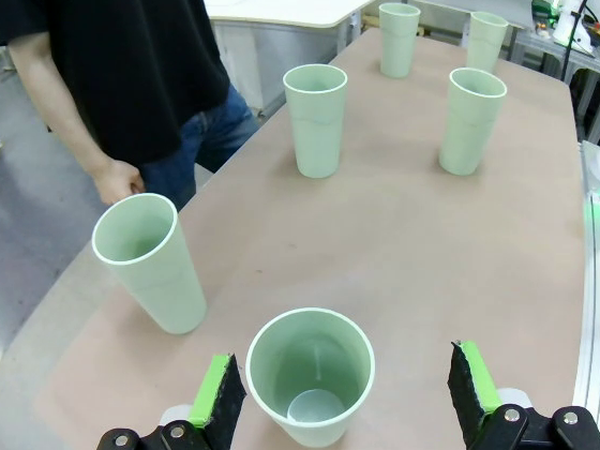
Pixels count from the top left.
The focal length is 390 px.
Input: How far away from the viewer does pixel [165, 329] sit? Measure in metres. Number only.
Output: 0.437
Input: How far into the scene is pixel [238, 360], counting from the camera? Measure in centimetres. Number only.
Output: 41.8
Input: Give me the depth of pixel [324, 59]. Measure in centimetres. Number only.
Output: 289.7
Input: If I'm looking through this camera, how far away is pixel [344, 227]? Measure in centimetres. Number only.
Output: 54.1
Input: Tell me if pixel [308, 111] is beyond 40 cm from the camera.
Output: yep
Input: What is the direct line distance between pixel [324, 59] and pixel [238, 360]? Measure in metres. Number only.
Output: 2.891
